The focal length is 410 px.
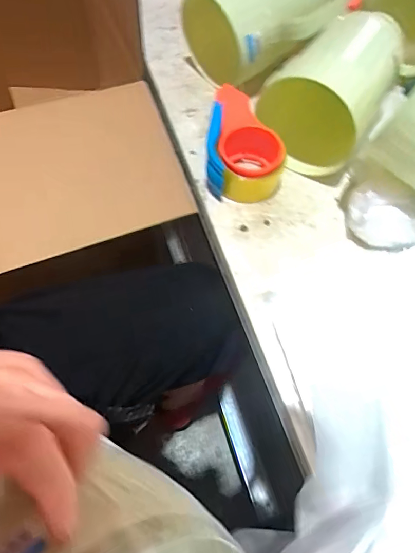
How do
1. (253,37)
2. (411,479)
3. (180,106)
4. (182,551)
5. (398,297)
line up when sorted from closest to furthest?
(182,551)
(411,479)
(398,297)
(253,37)
(180,106)

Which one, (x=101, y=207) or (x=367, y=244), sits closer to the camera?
(x=367, y=244)

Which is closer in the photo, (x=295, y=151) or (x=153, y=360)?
(x=153, y=360)

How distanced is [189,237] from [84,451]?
0.364m

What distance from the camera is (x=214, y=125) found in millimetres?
511

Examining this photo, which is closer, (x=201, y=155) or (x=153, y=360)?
(x=153, y=360)

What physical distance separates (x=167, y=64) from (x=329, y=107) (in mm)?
315

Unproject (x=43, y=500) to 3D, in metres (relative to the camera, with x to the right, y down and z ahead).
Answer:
(-0.067, 0.092, 0.168)

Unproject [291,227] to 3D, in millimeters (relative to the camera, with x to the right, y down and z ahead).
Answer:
(109, -64, 526)

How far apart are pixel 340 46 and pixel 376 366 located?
1.299 feet

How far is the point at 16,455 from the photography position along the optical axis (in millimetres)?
165

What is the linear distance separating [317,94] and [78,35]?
0.822 metres

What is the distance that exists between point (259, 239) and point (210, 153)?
0.401 feet

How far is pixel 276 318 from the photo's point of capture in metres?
0.459

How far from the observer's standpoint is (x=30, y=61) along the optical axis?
43.84 inches

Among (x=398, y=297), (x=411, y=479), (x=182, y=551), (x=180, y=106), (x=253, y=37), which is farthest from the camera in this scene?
(x=180, y=106)

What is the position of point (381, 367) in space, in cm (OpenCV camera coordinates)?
(18.8, 9.8, 44.1)

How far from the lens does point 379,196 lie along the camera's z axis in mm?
476

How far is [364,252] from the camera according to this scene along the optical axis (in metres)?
0.510

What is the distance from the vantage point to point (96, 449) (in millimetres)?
192

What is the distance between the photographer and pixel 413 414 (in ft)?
1.348

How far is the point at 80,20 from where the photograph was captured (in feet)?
3.219

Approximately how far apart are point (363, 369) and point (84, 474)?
340mm
